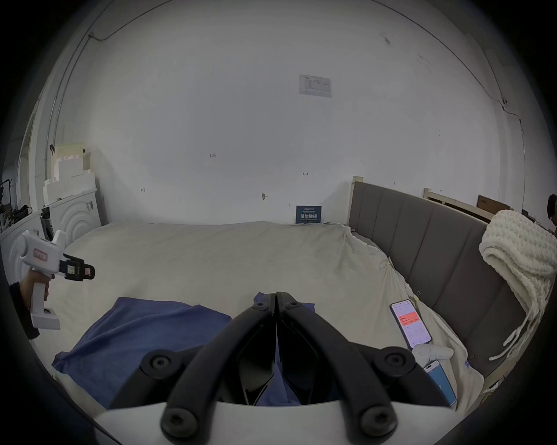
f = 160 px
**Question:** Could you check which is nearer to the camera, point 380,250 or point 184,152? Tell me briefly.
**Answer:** Closer: point 380,250

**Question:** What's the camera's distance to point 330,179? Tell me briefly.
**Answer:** I'd say 41.8 inches.

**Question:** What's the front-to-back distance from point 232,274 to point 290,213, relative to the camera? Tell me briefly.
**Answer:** Around 22.7 inches deeper.

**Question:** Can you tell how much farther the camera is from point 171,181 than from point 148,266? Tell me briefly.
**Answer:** It's 18.9 inches farther away.

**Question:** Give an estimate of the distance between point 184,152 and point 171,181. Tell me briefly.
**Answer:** About 9.1 inches apart.

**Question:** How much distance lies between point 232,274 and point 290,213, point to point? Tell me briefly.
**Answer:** It's about 26.5 inches.

